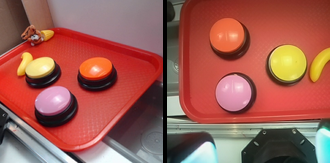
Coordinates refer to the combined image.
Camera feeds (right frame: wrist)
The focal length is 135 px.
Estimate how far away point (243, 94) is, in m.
0.262
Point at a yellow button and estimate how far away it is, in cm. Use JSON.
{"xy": [288, 63], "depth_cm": 26.0}
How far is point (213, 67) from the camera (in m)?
0.292
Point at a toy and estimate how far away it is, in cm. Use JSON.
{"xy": [322, 62], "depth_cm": 27.5}
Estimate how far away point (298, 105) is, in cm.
29.3
